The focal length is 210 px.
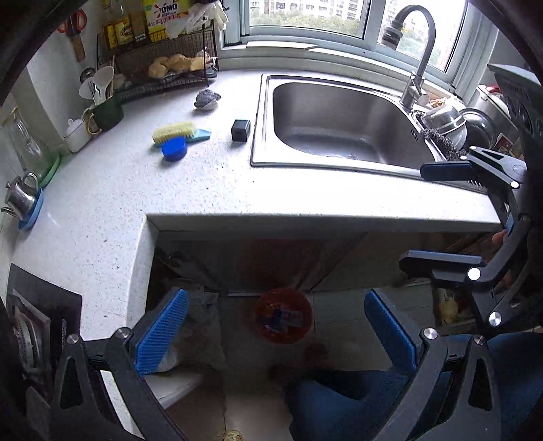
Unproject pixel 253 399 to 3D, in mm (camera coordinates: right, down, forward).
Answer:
(-95, 778, 715)

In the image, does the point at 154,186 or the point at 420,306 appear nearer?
the point at 154,186

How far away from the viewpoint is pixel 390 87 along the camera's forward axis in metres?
0.541

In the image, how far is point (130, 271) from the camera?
0.225m

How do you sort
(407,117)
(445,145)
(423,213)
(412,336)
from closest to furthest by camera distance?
(412,336) → (423,213) → (445,145) → (407,117)

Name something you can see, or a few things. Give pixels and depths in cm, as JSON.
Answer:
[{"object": "small black box", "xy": [240, 130], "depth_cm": 31.5}, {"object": "white countertop", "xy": [190, 190], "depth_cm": 28.6}, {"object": "tap", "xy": [417, 84], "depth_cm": 37.7}, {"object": "red bin", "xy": [260, 317], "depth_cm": 82.2}, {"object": "yellow brush", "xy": [173, 131], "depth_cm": 31.8}, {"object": "steel sink", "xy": [258, 136], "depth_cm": 33.8}]

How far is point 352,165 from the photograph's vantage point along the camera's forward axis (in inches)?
12.36

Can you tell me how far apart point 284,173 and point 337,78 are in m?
0.484

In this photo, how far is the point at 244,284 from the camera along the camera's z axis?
2.427ft

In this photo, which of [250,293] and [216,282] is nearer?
[216,282]

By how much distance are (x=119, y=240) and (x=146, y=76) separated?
19.84 inches

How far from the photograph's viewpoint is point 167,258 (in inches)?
18.31

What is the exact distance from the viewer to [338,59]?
1.606 feet

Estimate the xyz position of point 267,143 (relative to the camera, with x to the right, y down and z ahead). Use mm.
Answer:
(-12, -145, 338)

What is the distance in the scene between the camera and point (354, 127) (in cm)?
61.2

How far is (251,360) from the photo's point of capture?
2.637ft

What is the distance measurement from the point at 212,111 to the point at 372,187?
355 mm

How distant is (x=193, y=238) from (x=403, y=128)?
2.011ft
